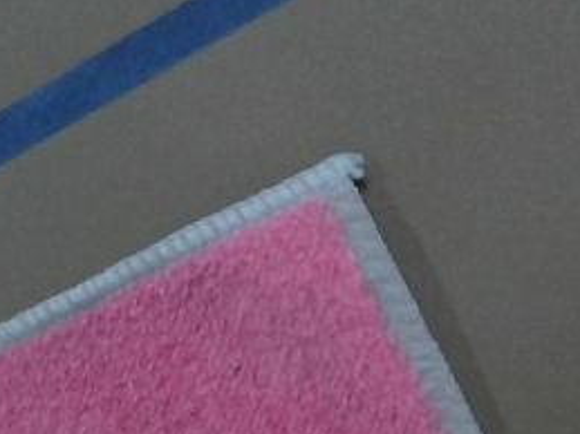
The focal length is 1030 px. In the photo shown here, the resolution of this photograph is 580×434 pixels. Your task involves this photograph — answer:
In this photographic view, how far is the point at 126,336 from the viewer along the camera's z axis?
21.3 centimetres

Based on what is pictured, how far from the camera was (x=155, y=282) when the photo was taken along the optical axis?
212 mm

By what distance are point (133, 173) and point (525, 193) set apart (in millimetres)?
79

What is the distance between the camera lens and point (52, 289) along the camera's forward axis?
8.63 inches

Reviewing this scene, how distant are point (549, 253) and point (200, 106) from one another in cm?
7.5

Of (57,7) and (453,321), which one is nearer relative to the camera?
(453,321)

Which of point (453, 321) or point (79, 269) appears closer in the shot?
point (453, 321)

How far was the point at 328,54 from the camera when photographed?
20.4 cm

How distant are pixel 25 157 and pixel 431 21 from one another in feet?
0.29

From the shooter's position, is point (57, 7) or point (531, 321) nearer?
point (531, 321)

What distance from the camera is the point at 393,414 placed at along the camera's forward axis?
7.78 inches

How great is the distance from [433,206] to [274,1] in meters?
0.05

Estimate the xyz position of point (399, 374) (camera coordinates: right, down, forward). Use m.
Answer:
(0.021, 0.030, 0.197)

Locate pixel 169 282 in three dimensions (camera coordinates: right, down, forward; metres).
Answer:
(-0.025, 0.014, 0.211)

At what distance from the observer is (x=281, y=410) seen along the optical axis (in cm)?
20.4

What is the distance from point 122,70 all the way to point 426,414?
93 mm

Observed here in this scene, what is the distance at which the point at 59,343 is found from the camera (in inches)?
8.53

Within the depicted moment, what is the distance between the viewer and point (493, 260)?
0.20 metres

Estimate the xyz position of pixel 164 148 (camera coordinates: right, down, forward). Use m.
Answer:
(-0.026, -0.014, 0.213)

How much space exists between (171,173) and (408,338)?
0.06m

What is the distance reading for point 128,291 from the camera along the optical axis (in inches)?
8.39
